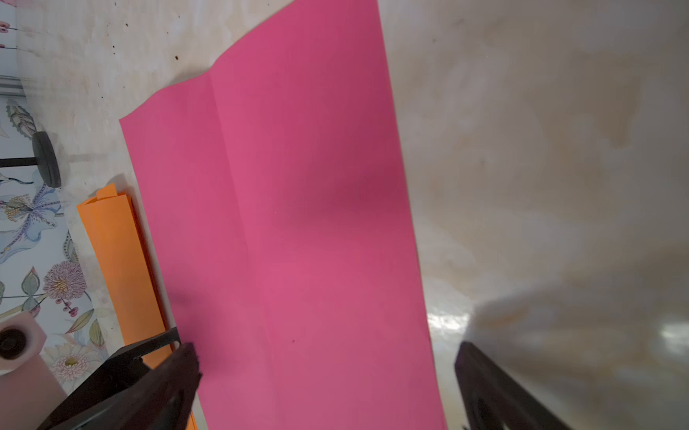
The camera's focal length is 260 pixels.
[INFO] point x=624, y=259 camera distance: 7.7 cm
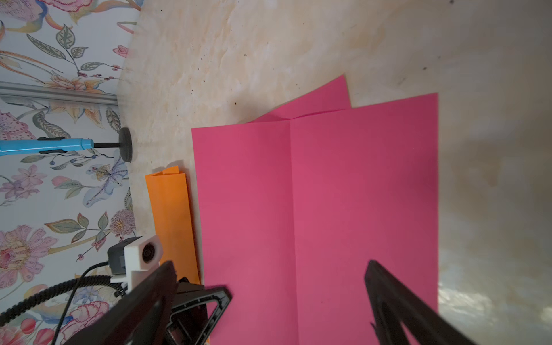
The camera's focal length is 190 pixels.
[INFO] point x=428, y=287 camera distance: 12.4 cm
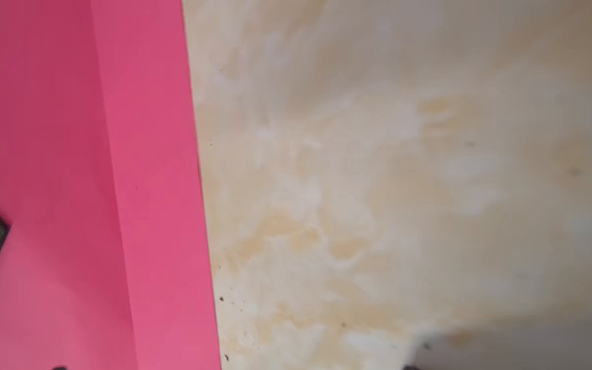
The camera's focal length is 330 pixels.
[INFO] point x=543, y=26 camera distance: 7.4 cm
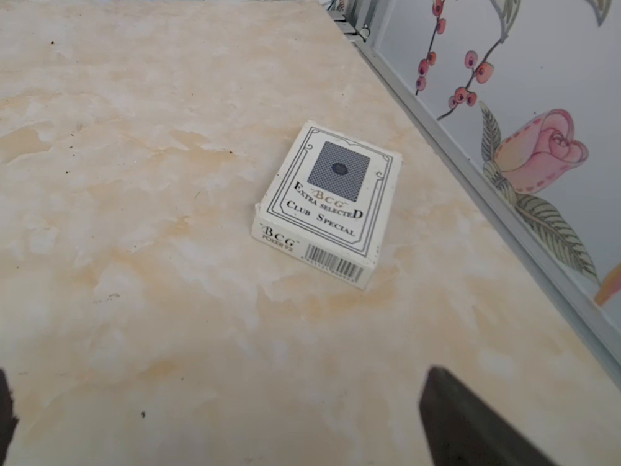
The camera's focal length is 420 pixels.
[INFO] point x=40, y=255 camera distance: 19.6 cm
